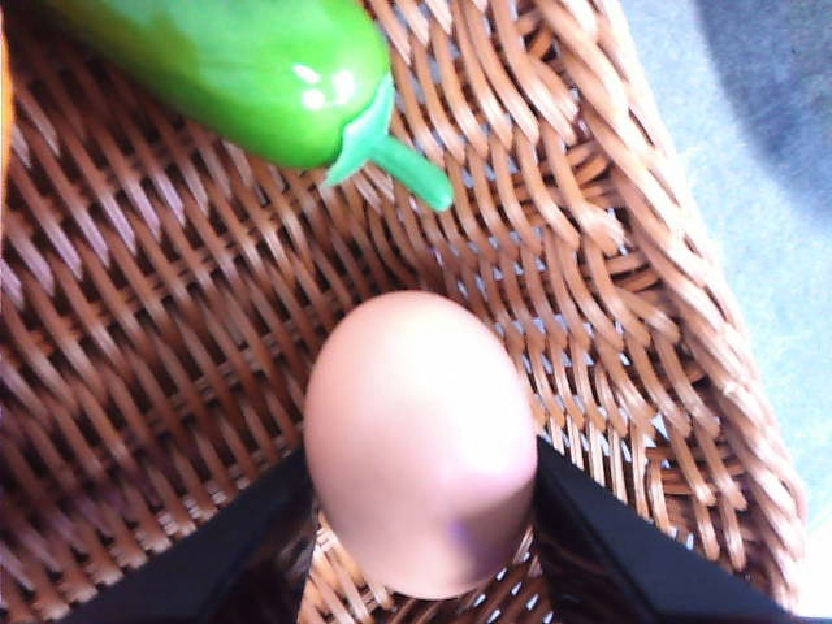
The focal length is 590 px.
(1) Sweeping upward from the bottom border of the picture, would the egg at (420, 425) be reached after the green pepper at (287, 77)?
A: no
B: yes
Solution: A: no
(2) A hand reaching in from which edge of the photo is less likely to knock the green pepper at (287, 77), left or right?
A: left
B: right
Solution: B: right
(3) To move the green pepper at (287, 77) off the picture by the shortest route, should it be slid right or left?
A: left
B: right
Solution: A: left
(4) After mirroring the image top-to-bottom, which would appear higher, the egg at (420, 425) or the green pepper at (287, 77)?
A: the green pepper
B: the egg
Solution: B: the egg
